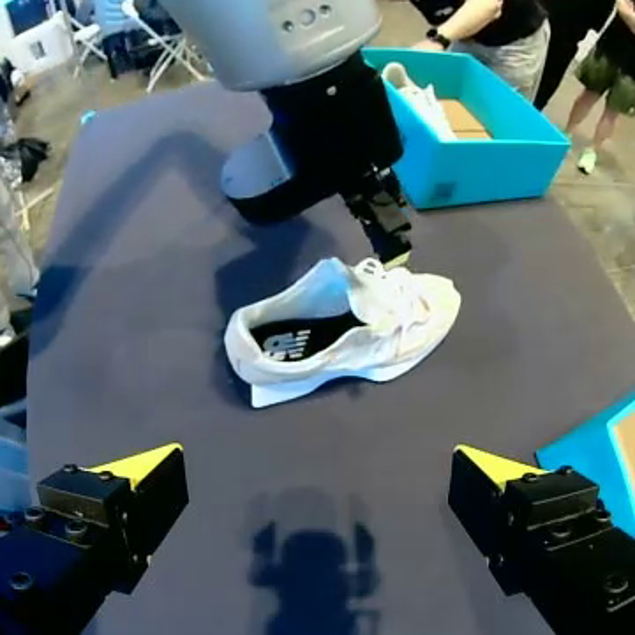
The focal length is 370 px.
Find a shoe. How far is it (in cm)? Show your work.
Position in the image: (369, 323)
Edges: (329, 260), (354, 376)
Apparent size = sqrt((354 - 329)**2 + (376 - 260)**2) = 119 px
Actual size ~ 12.6 cm
Depth = focal length * actual size / apparent size = 370 * 12.6 / 119 = 39.2 cm
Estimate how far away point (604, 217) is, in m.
1.777
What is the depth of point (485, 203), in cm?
59.6
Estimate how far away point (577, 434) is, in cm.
33.2
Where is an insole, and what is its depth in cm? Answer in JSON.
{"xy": [290, 341], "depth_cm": 41.2}
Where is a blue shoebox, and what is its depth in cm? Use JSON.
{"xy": [505, 166], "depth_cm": 52.3}
